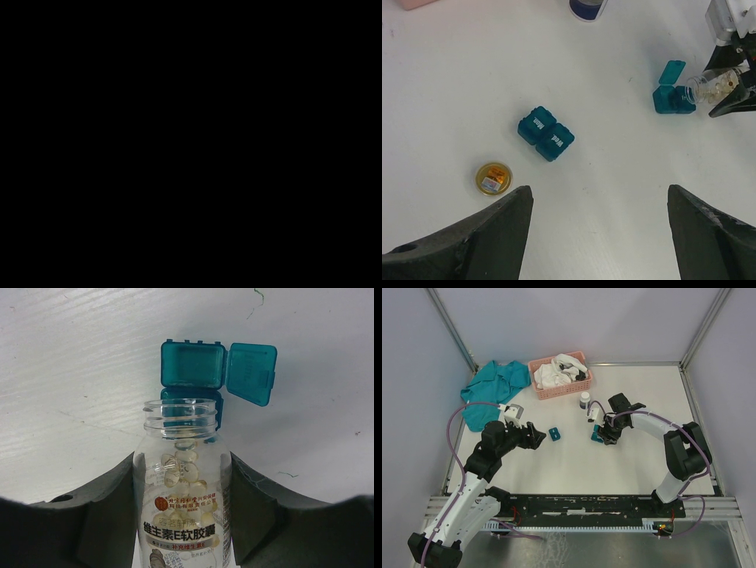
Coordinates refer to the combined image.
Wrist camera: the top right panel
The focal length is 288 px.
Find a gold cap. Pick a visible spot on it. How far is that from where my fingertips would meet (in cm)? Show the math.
Where the fingertips would meet: pixel (598, 189), depth ~ 14.9 cm
Gold cap: pixel (494, 178), depth ~ 30.2 cm
Forward = object depth - fingertip depth = 30.2 - 14.9 = 15.3 cm
Right of the fingertips ~ -11.2 cm
Down from the fingertips ~ 0.9 cm
Total distance = sqrt(forward**2 + right**2 + down**2) = sqrt(15.3**2 + (-11.2)**2 + 0.9**2) = 19.0 cm
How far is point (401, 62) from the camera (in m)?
0.317
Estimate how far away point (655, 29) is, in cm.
46.6
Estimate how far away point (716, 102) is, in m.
0.383
